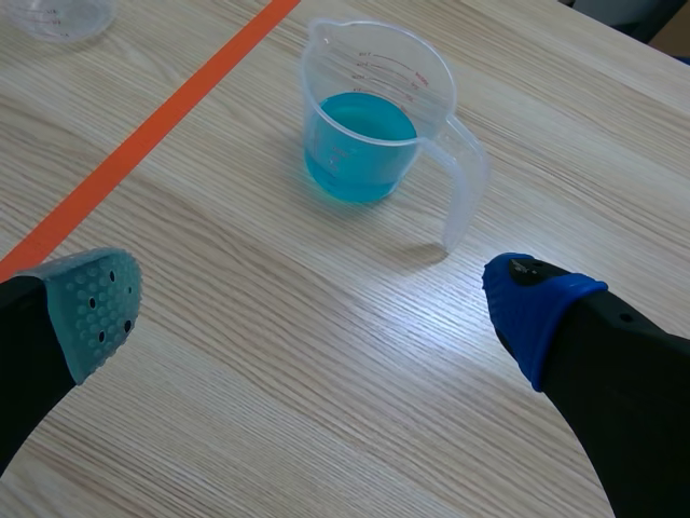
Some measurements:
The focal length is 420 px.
Say the depth of the surface at (156, 98). ~31.9 cm.
Tell me how far into the scene the surface at (520, 139) sits, measured from the camera. ~35.7 cm.
Can you see whether the surface at (396, 82) or the surface at (644, 391) is farther from the camera? The surface at (396, 82).
Work out how far the surface at (396, 82) is from the surface at (161, 214). ~18.4 cm.
camera to the surface at (268, 152) distance pls ~31.5 cm.
between the surface at (660, 174) and the surface at (161, 214) which is further from camera The surface at (660, 174).
